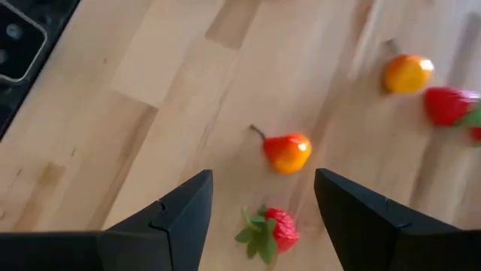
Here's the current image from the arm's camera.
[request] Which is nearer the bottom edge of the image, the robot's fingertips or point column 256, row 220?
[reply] point column 256, row 220
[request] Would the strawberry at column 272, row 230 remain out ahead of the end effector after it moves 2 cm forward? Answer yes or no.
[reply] yes
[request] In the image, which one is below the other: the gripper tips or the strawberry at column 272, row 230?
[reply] the strawberry at column 272, row 230
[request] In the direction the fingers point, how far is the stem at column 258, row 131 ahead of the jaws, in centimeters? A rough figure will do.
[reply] roughly 9 cm
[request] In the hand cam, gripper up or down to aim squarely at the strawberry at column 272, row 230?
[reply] down
